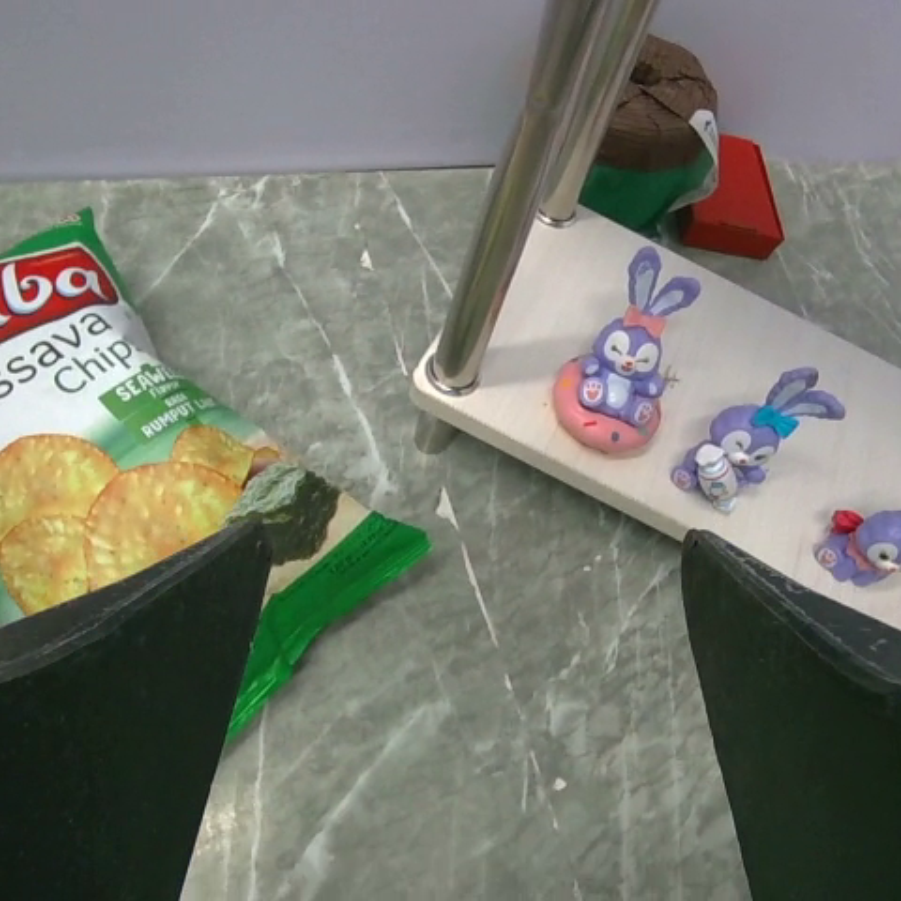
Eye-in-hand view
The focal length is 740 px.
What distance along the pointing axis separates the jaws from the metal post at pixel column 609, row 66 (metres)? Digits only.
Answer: 0.334
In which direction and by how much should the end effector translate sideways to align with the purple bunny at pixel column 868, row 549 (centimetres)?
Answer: 19.0 to the right
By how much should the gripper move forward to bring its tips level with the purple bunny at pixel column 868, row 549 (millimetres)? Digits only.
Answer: 119
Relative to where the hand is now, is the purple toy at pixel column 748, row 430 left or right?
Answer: right
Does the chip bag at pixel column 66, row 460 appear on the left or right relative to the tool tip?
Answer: left
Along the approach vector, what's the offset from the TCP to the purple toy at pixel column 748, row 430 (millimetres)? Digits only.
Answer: 164
